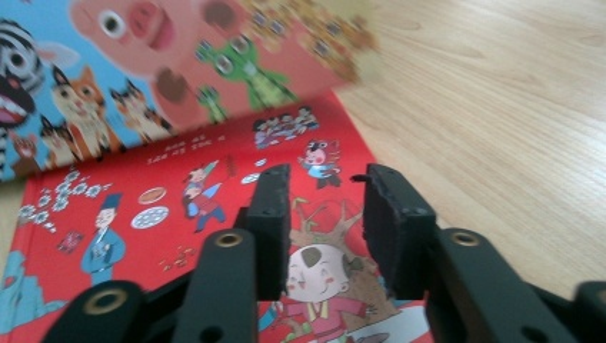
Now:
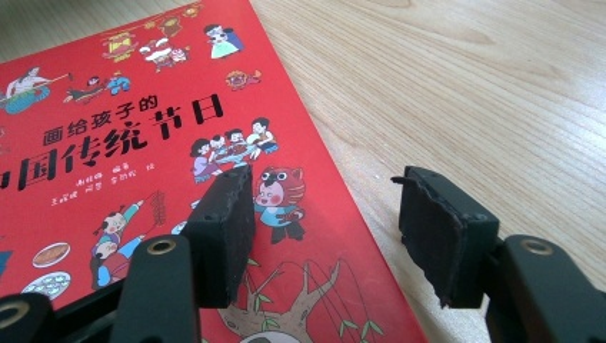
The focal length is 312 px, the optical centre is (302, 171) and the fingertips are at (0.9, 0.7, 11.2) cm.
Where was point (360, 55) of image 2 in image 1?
[379, 64]
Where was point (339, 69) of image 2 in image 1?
[362, 74]
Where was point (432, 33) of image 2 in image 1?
[436, 49]
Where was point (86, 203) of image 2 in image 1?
[174, 162]
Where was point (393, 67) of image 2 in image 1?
[406, 74]
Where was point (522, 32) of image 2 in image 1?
[507, 49]
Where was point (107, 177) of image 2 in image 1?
[189, 145]
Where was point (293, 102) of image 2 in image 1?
[330, 96]
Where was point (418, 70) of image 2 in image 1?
[425, 76]
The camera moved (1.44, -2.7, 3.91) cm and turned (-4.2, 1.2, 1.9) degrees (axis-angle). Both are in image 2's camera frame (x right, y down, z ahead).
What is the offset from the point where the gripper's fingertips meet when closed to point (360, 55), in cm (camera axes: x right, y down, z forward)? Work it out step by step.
Same point in image 1: (379, 64)
Lens distortion: small
With the camera's turn undone = (379, 64) rotated by (4.2, -1.2, -1.9) degrees = (370, 36)
Parallax in y = 36 - 55 = -19 px
Pixels from centre = 36 - 171 = -135 px
Depth = (focal length · move down - pixels from centre · move ahead) / parallax = (312 · (-2.7) - (-135) · 3.91) / (-19) = (-842.4 - (-527.85)) / (-19) = -314.55 / (-19) = 16.6 cm
Right of the camera = (x - centre x) · depth / focal length = (360 - 302) · 16.6 / 312 = 3.1 cm
Down from the camera = (y - centre y) · depth / focal length = (55 - 171) · 16.6 / 312 = -6.2 cm
From the fingertips = (right, down, depth) - fingertips = (3.1, -6.2, 16.6) - (0.9, 0.7, 11.2) = (2.2, -6.9, 5.4) cm
Between the fingers? no
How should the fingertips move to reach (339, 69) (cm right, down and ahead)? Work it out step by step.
Same point in image 1: (362, 74)
Lens distortion: small
With the camera's turn undone = (362, 74) rotated by (4.2, -1.2, -1.9) degrees = (353, 47)
Parallax in y = 47 - 69 = -22 px
Pixels from centre = 47 - 171 = -124 px
Depth = (focal length · move down - pixels from centre · move ahead) / parallax = (312 · (-2.7) - (-124) · 3.91) / (-22) = (-842.4 - (-484.84)) / (-22) = -357.56 / (-22) = 16.3 cm
Right of the camera = (x - centre x) · depth / focal length = (339 - 302) · 16.3 / 312 = 1.9 cm
Down from the camera = (y - centre y) · depth / focal length = (69 - 171) · 16.3 / 312 = -5.3 cm
From the fingertips = (right, down, depth) - fingertips = (1.9, -5.3, 16.3) - (0.9, 0.7, 11.2) = (1.0, -6.0, 5.1) cm
Between the fingers? no
